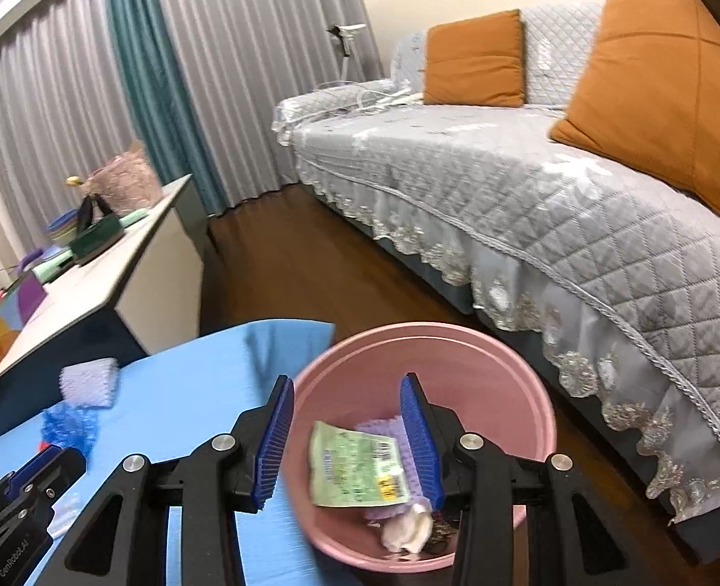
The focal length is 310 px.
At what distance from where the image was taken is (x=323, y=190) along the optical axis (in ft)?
4.104

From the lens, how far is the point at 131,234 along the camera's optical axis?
1.701 ft

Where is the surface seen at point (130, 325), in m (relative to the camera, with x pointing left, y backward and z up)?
(0.290, -0.316, -0.037)

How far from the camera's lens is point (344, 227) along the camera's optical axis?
1.304 meters

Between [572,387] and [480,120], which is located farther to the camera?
[480,120]

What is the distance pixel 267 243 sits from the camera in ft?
4.433

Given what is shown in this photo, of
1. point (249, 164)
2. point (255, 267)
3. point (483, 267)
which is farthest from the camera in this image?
point (249, 164)

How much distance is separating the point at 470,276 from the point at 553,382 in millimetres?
245

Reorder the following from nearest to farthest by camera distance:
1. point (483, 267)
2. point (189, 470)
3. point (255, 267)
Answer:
point (189, 470)
point (483, 267)
point (255, 267)

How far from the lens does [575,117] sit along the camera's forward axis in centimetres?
31.7

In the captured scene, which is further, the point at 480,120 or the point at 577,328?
the point at 480,120

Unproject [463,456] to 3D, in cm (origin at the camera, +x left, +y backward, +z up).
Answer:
(-2.8, -7.0, -4.2)

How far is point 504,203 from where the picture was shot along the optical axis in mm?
393

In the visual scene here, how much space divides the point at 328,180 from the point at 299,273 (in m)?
0.380

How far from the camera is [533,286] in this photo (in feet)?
1.343

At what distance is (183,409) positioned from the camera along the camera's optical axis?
0.255m

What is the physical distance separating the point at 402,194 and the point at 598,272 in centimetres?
45.5

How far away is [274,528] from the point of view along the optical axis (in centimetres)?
15.7

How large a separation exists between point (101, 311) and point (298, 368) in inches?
10.39

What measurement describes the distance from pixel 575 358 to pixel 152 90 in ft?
7.703

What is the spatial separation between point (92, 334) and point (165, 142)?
6.203ft

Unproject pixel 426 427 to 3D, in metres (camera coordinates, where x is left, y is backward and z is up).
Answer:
(-0.020, -0.085, -0.039)
